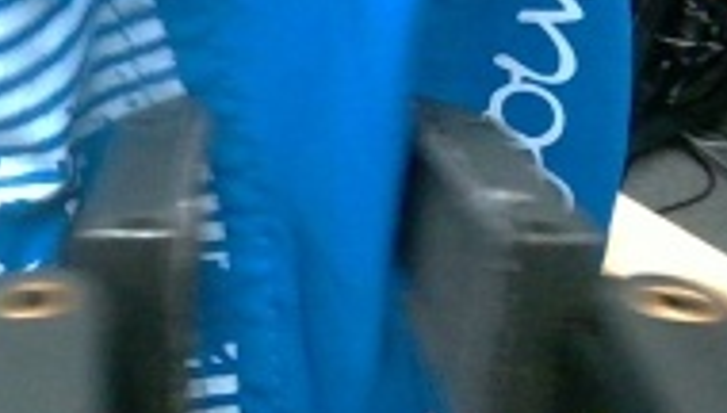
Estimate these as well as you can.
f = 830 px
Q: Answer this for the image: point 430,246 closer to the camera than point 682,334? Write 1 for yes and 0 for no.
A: 0
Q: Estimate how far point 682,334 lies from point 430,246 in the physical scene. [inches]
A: My estimate is 1 inch.
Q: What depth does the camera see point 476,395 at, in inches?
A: Roughly 3 inches from the viewpoint.
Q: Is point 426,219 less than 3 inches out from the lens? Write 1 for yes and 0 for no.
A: 0
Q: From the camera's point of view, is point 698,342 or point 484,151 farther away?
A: It would be point 484,151.
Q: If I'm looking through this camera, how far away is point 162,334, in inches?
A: I'd estimate 3 inches.
